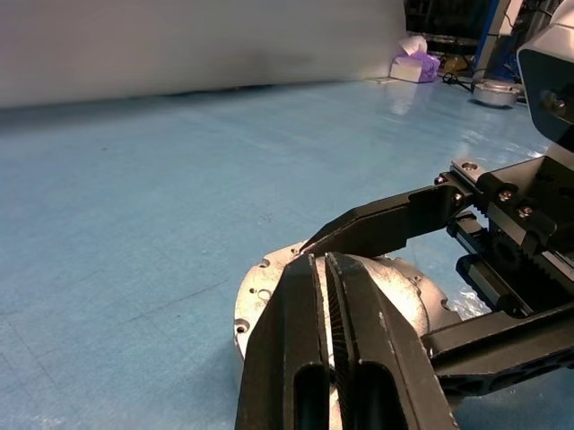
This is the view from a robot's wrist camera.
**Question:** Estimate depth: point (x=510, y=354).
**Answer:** 9.6 cm

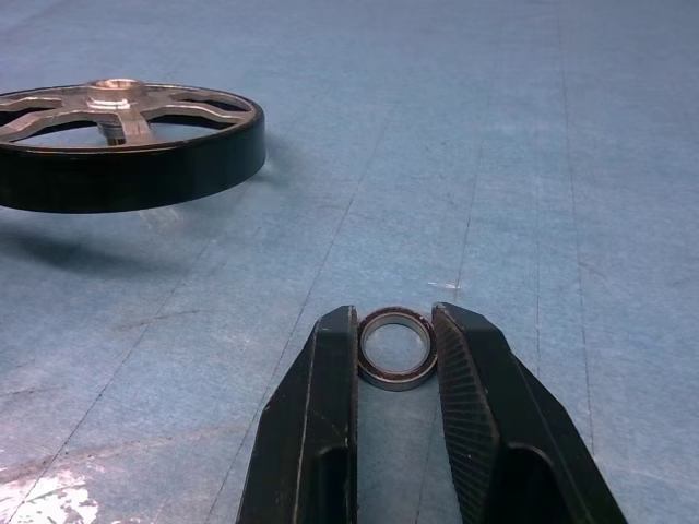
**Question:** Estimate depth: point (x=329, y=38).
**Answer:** 25.6 cm

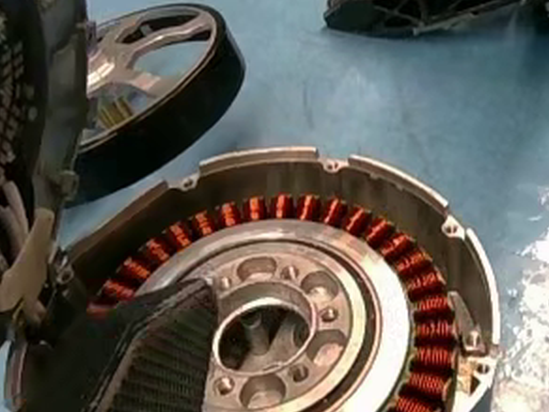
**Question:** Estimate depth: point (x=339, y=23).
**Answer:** 24.8 cm

